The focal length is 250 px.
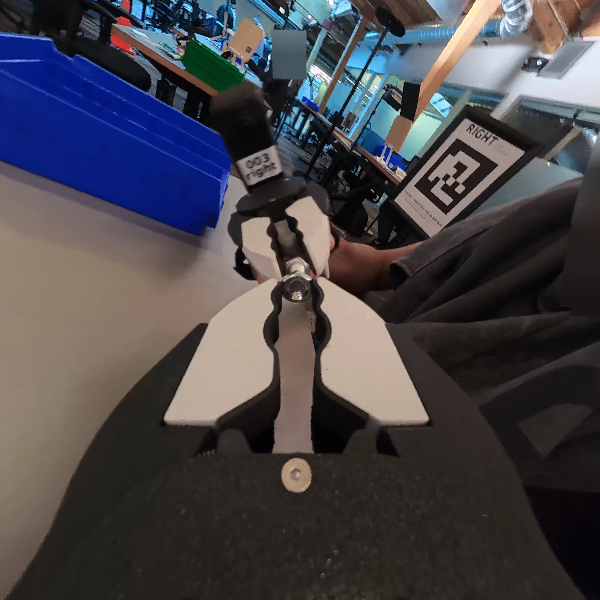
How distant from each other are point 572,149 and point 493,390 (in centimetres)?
477.0

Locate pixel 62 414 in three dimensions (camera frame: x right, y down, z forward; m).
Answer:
(-0.168, 0.081, 0.178)

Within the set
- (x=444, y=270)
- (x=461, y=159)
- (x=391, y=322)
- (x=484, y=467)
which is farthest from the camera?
(x=461, y=159)

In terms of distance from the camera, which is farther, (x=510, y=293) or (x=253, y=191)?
(x=510, y=293)

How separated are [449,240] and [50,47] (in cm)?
66.7

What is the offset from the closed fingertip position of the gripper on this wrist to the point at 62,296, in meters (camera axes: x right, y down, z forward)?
(-0.219, 0.006, 0.090)

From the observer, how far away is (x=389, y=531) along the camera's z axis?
42 mm

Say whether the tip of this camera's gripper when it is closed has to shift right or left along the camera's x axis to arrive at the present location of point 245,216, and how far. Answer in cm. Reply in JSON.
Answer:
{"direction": "left", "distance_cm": 5.1}

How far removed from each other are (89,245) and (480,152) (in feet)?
2.793

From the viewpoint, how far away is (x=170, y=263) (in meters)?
0.329

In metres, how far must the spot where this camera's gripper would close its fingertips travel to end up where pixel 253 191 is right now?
0.167

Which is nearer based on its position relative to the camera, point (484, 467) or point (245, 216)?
point (484, 467)

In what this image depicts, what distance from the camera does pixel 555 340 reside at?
25.0 centimetres

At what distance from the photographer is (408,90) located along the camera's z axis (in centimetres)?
199.0

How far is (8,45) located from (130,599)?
1.860ft

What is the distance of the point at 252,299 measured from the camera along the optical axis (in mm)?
108

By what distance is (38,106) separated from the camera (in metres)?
0.266

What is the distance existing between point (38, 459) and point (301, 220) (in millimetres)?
236

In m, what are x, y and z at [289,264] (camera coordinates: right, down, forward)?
(-0.007, -0.024, 0.168)

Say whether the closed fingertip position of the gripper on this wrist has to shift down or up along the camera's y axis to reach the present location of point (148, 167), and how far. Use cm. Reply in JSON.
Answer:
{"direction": "up", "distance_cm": 15.7}

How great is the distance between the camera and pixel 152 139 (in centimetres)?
45.8

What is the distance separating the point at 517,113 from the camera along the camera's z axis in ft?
11.801

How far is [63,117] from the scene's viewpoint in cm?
27.5

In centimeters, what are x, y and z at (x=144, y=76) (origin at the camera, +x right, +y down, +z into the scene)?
(-106.9, -153.4, 172.7)

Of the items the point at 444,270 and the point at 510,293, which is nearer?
the point at 510,293

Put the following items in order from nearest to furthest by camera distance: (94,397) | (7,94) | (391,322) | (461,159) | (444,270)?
(94,397) < (7,94) < (444,270) < (391,322) < (461,159)

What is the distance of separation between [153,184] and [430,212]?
707 millimetres
